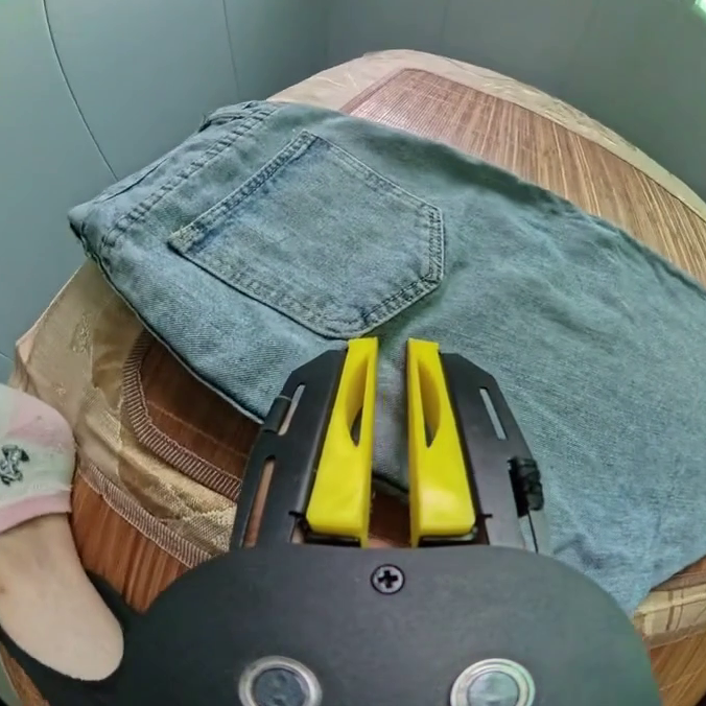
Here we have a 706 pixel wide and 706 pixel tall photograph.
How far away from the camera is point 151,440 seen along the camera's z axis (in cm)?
15.5

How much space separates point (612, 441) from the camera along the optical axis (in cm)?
14.7

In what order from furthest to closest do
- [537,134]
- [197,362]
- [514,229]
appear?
[537,134] > [514,229] > [197,362]

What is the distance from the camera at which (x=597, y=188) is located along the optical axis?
0.274 m

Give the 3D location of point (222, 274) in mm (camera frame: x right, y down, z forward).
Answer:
(-78, -46, 165)

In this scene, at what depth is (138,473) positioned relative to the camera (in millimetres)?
150

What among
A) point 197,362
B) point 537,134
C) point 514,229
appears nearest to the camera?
point 197,362

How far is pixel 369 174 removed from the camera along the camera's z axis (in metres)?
0.216

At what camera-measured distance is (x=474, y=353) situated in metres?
0.171

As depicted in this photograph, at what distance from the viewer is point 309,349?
0.154 m

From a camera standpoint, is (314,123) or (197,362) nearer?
(197,362)

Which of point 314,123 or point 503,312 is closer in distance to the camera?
point 503,312

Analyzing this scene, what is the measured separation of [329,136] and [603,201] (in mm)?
349

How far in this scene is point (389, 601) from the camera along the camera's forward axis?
0.141 ft

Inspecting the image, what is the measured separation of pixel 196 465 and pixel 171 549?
2.35 inches

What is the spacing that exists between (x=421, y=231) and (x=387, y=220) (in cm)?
2.6

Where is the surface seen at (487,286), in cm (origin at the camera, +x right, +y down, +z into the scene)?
(9.4, -4.7, 19.1)

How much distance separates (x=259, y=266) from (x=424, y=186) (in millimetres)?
155

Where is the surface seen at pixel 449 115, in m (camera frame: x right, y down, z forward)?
(0.125, -0.331, 0.315)

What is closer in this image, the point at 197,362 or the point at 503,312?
the point at 197,362

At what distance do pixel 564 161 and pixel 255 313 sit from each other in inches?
17.65

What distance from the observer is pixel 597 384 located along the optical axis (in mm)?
166

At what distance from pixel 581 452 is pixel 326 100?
1.490 feet
